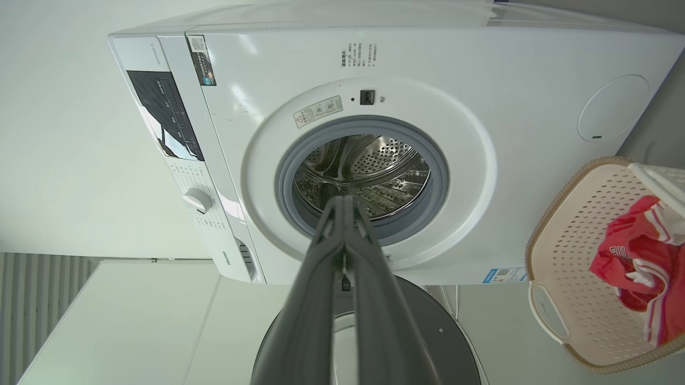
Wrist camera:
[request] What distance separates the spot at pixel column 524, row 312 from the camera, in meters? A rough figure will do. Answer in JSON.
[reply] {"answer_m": 0.77}
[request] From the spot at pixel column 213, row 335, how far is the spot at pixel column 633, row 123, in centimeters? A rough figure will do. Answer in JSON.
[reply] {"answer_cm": 180}
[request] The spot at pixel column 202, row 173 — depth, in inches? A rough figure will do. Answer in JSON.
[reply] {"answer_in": 19}
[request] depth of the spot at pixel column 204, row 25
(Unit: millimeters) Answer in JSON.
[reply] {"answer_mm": 354}
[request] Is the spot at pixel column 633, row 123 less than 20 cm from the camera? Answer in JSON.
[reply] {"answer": false}
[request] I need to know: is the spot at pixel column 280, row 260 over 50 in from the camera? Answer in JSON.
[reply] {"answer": false}
